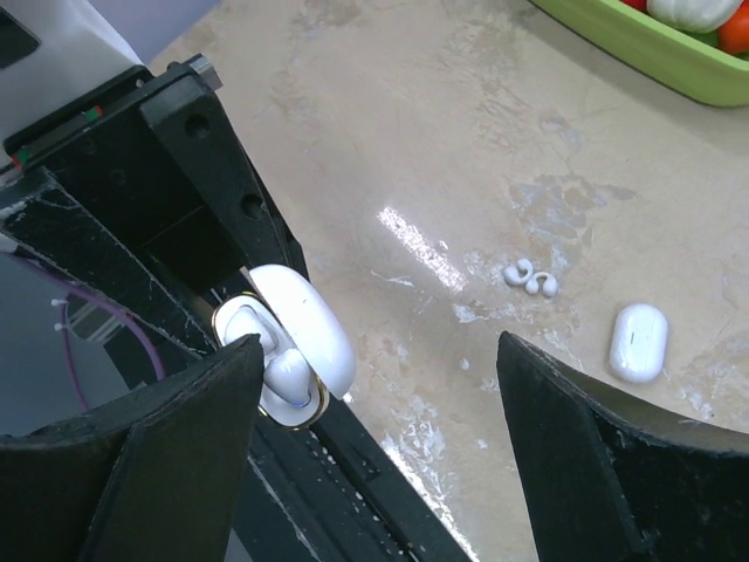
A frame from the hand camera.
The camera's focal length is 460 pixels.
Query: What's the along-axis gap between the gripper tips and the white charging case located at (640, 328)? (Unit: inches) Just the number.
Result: 5
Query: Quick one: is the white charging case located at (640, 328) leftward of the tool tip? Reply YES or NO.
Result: NO
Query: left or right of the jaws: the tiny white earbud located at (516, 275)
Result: right
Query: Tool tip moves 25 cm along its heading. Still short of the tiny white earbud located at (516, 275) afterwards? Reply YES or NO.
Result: NO
